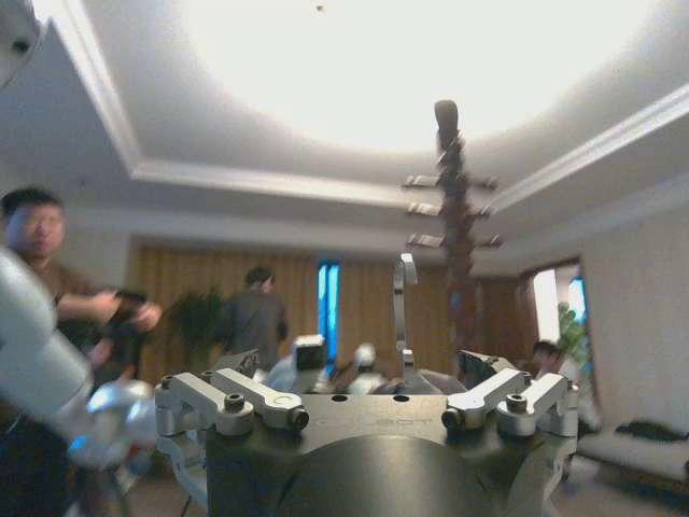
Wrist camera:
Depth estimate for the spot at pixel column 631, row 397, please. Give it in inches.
About 149.7 in.
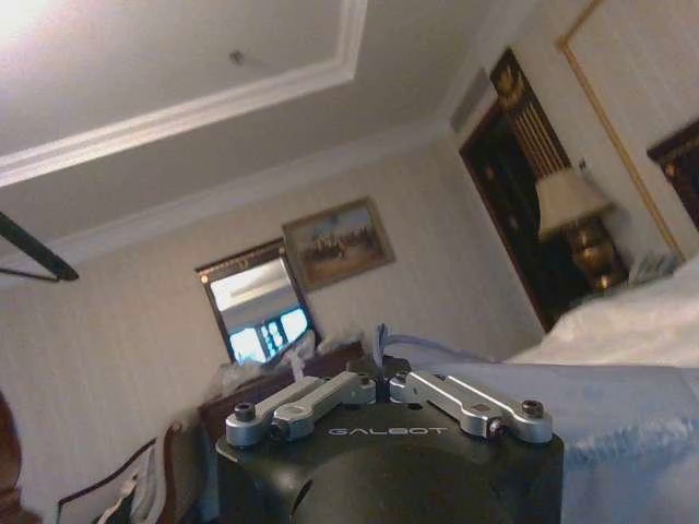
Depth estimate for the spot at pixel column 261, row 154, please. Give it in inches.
About 135.1 in.
